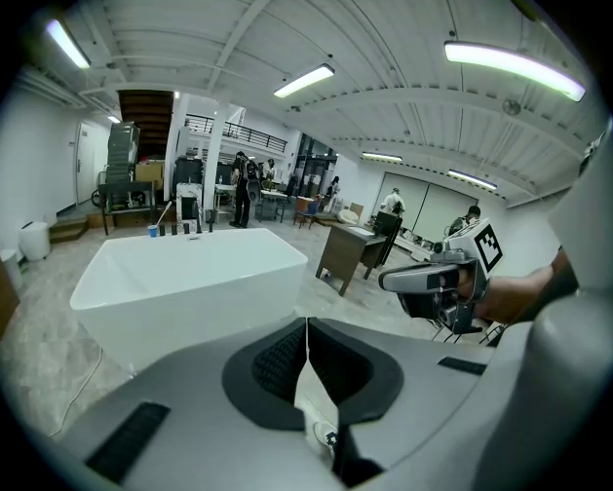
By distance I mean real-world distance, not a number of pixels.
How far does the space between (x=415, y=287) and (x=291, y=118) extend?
4.507 metres

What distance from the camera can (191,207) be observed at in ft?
7.287

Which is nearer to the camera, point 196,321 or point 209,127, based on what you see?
point 196,321

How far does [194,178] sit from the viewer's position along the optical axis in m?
2.476

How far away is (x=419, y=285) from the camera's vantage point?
15.1 centimetres

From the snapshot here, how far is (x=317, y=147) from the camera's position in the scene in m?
4.900

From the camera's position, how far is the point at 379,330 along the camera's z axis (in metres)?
1.288

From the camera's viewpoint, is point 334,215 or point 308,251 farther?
point 334,215

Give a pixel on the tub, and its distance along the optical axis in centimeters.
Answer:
(189, 277), 62.6 centimeters

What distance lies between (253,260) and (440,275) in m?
0.942

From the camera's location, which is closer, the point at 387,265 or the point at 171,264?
the point at 171,264

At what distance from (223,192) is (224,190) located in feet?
0.391

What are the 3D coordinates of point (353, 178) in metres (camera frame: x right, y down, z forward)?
(1.806, -2.579, 5.261)

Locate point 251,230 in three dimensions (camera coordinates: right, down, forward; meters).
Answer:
(-0.552, -0.153, 1.433)

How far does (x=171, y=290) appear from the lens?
0.506 metres

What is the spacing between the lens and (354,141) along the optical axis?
3.759 metres

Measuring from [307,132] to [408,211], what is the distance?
13.995 ft

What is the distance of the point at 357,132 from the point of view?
10.532 feet
